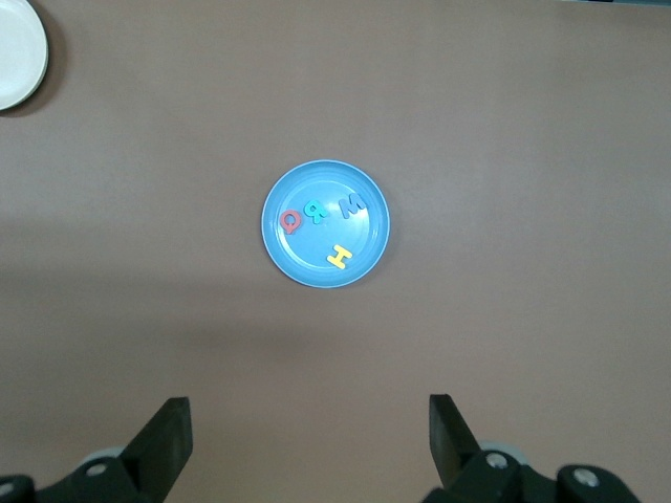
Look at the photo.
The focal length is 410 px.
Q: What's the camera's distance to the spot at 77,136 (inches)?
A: I'd estimate 25.6 in.
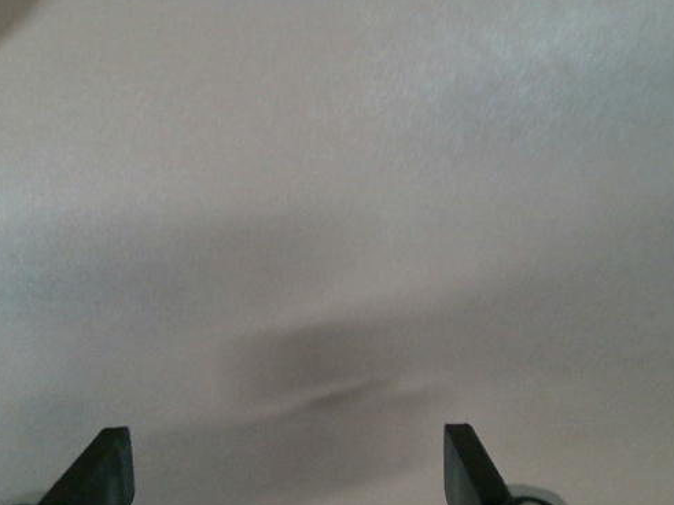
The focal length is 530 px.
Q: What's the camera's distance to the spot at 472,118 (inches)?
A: I'd estimate 7.4 in.
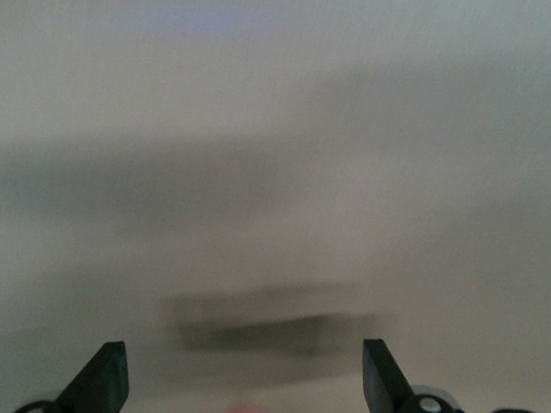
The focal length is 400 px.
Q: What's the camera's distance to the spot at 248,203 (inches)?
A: I'd estimate 6.1 in.
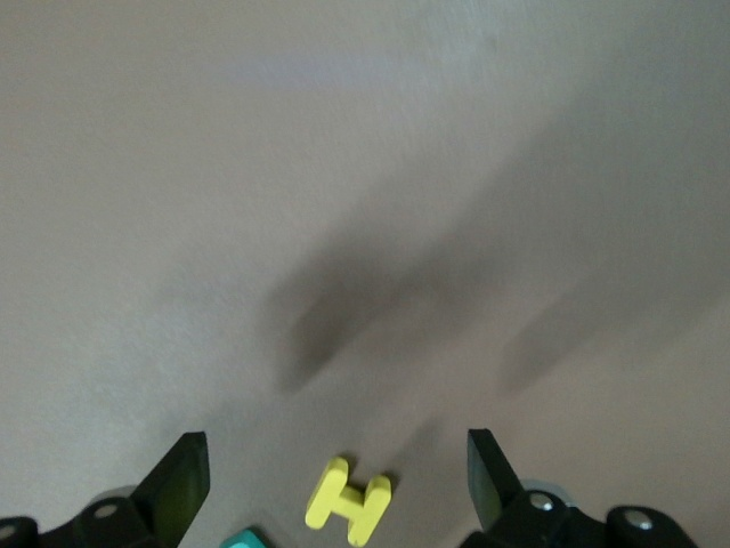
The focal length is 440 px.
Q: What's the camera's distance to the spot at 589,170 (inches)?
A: I'd estimate 6.3 in.
